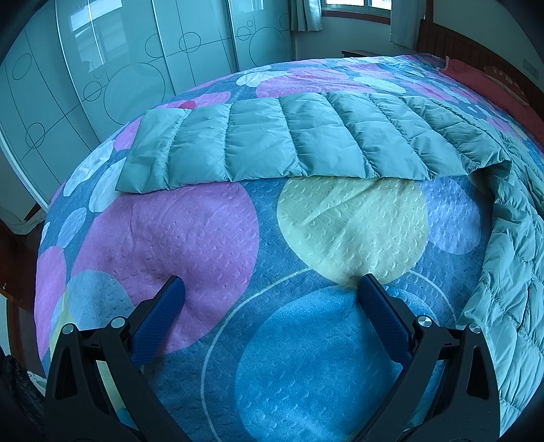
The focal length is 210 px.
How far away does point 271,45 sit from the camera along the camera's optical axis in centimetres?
157.2

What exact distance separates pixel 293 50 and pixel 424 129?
239.6cm

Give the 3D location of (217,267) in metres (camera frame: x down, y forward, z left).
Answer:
(0.026, 0.110, 0.030)

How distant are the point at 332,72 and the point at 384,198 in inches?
13.21

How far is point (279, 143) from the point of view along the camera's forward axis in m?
0.151

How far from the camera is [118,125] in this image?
1.164m

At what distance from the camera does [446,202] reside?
124 mm

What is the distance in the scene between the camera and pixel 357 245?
0.112m

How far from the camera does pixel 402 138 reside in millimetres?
151

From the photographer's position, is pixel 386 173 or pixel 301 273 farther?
pixel 386 173

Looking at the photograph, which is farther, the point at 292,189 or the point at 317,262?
the point at 292,189

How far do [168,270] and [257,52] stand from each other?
2.185m

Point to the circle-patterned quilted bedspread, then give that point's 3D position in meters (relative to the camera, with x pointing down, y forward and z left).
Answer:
[203,238], at (0.011, 0.122, 0.041)

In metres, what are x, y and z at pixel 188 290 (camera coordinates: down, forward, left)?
(0.038, 0.103, 0.046)

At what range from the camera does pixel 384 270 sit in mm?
102

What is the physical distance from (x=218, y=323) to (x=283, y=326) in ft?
0.105

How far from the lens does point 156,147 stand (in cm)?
16.4
